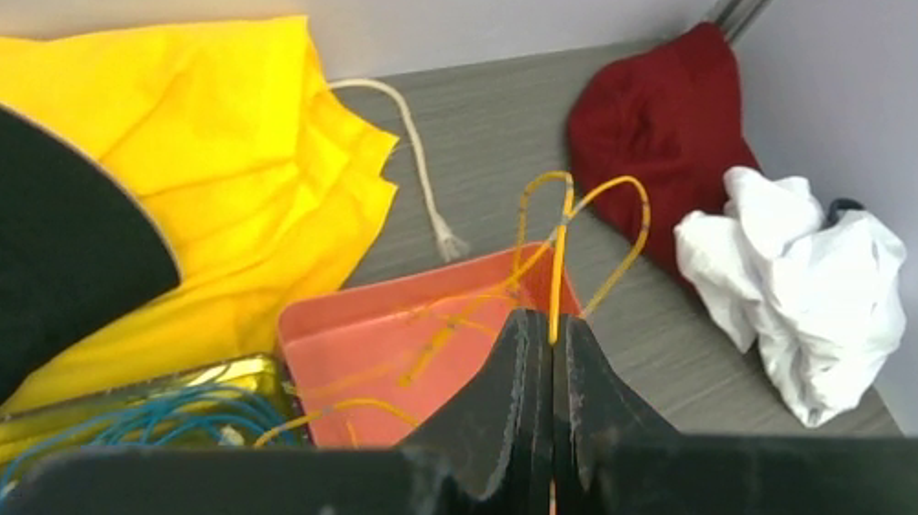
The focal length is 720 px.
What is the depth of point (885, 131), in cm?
60.5
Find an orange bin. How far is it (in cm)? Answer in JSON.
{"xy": [404, 341], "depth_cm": 47.4}
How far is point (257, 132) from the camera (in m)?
0.420
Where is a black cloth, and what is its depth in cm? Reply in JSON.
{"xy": [74, 257], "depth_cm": 36.8}
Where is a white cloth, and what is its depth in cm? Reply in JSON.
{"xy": [807, 286], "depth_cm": 50.8}
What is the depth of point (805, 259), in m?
0.519
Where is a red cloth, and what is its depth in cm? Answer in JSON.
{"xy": [656, 116], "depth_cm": 60.9}
